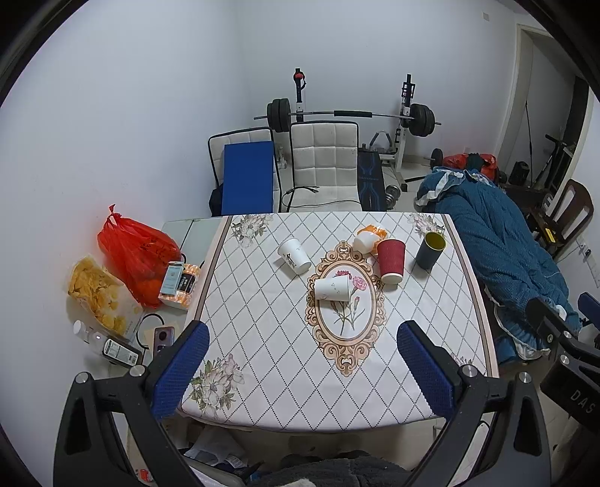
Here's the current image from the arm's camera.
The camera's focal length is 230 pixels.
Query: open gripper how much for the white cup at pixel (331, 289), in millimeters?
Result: 60 millimeters
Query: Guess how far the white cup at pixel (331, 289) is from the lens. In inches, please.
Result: 23.1 inches
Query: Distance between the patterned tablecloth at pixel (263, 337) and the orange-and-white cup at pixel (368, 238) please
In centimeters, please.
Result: 42.0 centimeters
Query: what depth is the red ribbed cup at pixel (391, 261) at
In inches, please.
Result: 24.4 inches
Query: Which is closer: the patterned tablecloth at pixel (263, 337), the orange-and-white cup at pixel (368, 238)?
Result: The patterned tablecloth
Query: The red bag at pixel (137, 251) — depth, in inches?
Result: 23.1 inches
